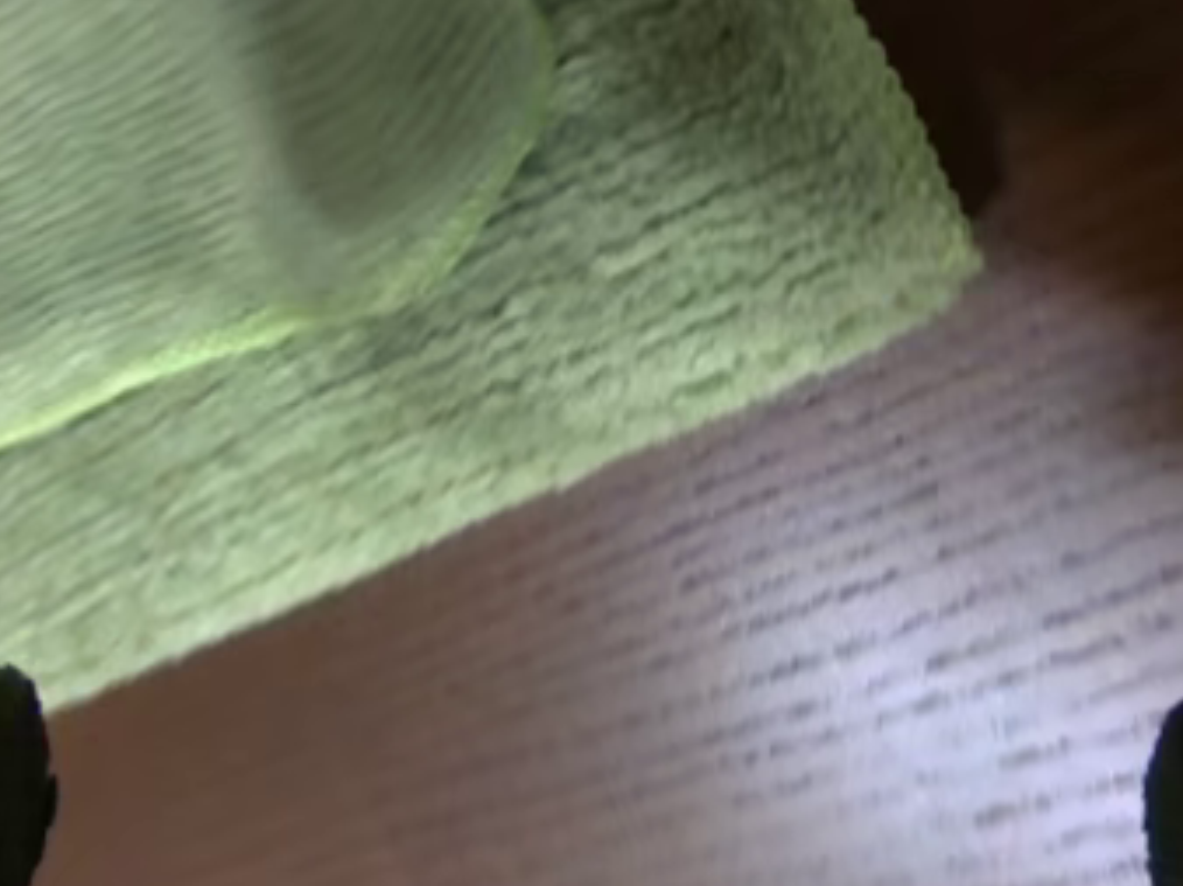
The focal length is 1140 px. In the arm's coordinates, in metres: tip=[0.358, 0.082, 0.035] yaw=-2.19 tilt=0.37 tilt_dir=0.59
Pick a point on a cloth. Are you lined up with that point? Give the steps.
Cloth: pixel (722, 239)
Going straight down, the gripper lands at: (728, 537)
Gap right in the image ≈ -0.001 m
Gap up in the image ≈ 0.037 m
Image right, in the arm's axes = (cos(yaw), sin(yaw)) = (cos(-2.19), sin(-2.19)) = (-0.580, -0.814)
Image up, in the arm's axes = (-sin(yaw), cos(yaw)) = (0.814, -0.580)
Move = gap right · image right + gap up · image up = -0.001 · (-0.580, -0.814) + 0.037 · (0.814, -0.580) = (0.031, -0.021) m
Target = tip + move = (0.358, 0.082) + (0.031, -0.021) = (0.389, 0.061) m
Length of the move = √(0.031² + (-0.021)²) = 0.037 m
Lined up (within 0.02 m)? 0.037 ≥ 0.02, so no
